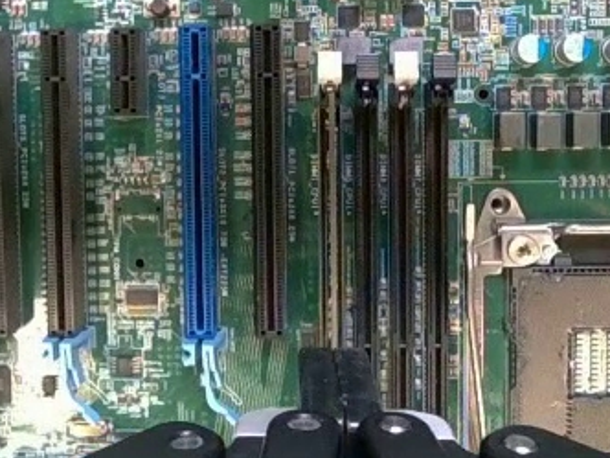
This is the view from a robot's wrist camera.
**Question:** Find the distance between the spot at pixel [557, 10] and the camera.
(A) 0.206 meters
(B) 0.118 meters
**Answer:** (A)

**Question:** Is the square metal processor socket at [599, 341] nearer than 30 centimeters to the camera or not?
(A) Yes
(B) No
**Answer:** (A)

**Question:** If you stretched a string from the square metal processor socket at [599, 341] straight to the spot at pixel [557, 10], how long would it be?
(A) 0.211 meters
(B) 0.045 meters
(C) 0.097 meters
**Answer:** (C)

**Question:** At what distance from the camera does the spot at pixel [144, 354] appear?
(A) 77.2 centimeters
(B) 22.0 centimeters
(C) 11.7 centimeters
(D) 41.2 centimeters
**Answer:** (B)

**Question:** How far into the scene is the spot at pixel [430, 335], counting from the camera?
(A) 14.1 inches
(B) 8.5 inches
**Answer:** (B)

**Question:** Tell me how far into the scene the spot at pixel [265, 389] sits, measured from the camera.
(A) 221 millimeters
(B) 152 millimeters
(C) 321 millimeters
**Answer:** (A)

